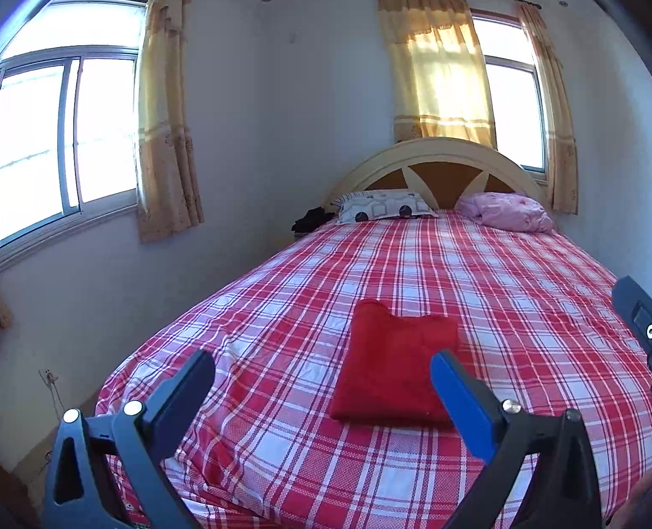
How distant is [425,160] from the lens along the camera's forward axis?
1709 millimetres

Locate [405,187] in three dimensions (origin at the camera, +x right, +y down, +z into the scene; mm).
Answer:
(601, -588, 1839)

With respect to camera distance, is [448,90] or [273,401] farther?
[448,90]

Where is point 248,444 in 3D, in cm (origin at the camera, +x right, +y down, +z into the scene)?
(-10.6, 24.6, 28.1)

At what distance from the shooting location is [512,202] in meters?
1.282

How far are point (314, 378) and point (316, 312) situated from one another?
221mm

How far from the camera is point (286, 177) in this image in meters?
2.185

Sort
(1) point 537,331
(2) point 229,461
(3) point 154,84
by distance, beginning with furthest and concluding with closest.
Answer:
1. (3) point 154,84
2. (1) point 537,331
3. (2) point 229,461

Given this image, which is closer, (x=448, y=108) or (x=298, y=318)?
(x=298, y=318)

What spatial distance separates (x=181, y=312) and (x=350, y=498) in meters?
1.506

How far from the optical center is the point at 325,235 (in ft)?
4.180

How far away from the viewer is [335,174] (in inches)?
80.12

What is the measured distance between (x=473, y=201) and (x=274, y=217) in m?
1.671

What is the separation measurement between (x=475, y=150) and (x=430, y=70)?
707 mm

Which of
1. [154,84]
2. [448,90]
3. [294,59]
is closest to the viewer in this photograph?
[154,84]

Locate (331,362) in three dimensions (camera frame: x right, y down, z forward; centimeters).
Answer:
(1.0, 17.7, 44.3)

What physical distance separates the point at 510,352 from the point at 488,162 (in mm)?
1670

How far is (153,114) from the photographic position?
97.7cm

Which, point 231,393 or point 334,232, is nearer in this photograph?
point 231,393

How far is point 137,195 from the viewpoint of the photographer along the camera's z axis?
1.074m

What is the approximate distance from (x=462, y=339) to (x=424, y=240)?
0.684m

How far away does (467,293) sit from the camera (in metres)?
0.624

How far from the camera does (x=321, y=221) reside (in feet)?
6.471
